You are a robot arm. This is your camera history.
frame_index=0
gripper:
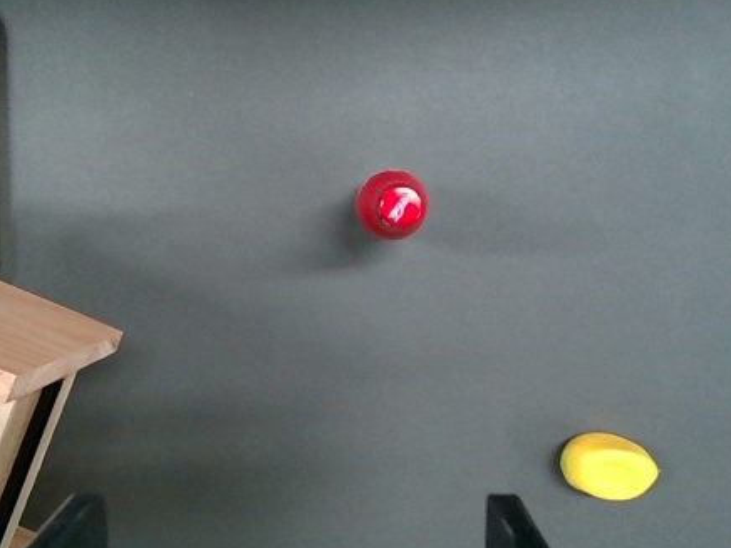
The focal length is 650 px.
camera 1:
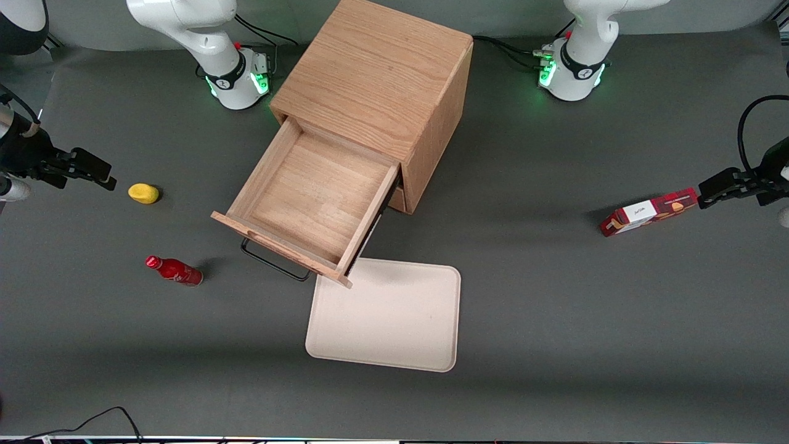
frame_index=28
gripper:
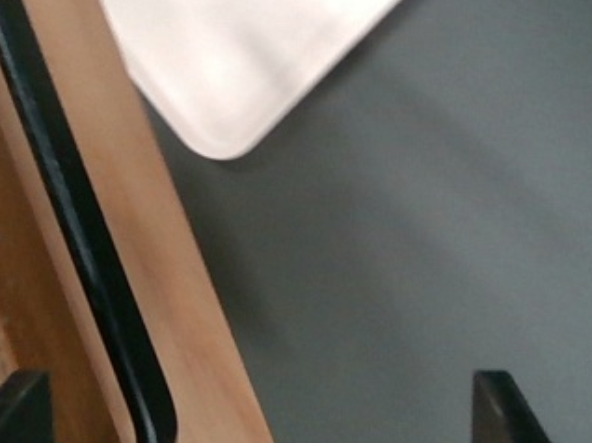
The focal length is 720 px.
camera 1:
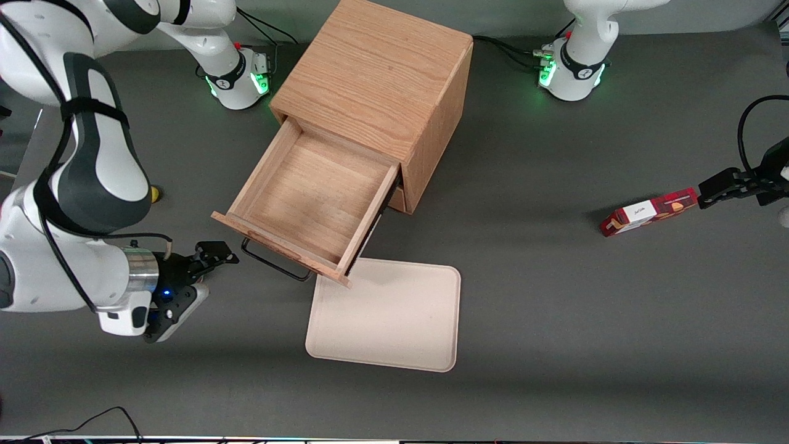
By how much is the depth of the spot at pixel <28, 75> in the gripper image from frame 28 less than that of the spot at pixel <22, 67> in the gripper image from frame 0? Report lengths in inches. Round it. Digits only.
15
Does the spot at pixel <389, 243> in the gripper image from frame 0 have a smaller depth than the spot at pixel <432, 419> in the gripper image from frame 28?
no
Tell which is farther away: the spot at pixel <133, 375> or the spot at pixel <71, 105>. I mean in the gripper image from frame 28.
spot at pixel <71, 105>
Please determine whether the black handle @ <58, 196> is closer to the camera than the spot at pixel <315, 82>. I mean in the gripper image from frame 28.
yes
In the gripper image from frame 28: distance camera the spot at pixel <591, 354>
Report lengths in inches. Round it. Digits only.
17
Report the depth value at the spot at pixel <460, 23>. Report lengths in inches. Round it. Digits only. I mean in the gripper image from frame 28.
16
